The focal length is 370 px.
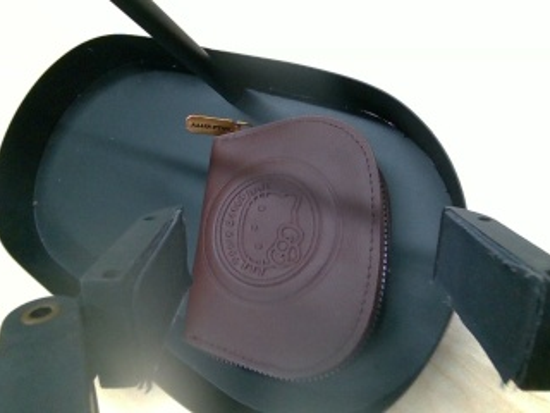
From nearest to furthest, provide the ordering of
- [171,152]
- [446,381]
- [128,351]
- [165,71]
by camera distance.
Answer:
[128,351], [446,381], [171,152], [165,71]

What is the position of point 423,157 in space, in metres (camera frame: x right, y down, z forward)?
(0.064, -0.021, 0.161)

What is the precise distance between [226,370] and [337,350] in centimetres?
6.8

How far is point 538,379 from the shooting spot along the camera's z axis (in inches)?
2.78

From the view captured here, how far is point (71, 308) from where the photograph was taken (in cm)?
6.6

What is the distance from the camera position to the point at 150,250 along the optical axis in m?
0.080

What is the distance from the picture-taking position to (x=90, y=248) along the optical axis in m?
0.234

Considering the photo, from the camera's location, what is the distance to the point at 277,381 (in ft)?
0.538

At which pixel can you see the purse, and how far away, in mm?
(293, 250), 149 mm

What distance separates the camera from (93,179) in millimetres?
251

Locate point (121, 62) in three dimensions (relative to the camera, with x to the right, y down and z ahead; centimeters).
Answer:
(-10.8, -10.1, 26.2)

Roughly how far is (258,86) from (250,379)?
150mm

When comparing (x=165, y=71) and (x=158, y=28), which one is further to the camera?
(x=165, y=71)

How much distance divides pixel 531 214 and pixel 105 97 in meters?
0.268

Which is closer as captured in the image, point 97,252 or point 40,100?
point 97,252

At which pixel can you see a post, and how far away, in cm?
(164, 35), 16.5 cm

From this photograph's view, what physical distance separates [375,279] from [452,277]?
0.132ft

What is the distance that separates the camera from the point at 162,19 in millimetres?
161

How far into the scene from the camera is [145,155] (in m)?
0.236
